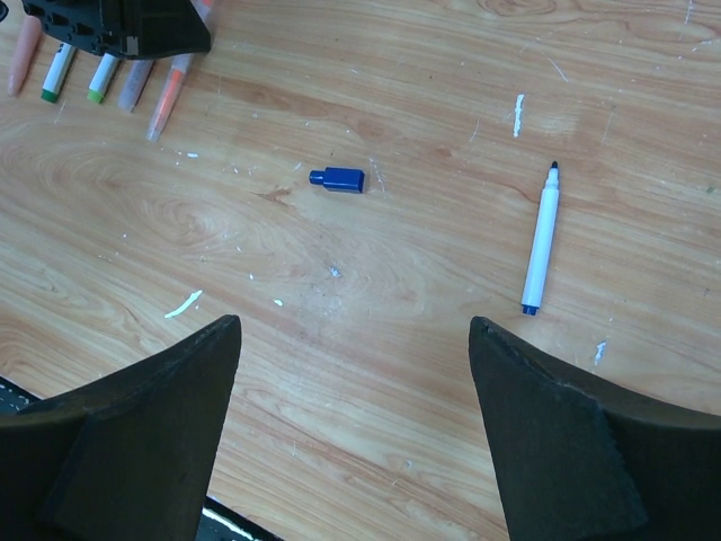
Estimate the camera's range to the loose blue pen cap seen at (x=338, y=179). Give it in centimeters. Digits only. 27.0
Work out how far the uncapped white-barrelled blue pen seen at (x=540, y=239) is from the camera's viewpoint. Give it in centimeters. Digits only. 24.3
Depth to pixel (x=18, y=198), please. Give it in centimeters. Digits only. 35.0
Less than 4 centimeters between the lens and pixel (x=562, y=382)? No.
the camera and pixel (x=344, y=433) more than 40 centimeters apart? No.
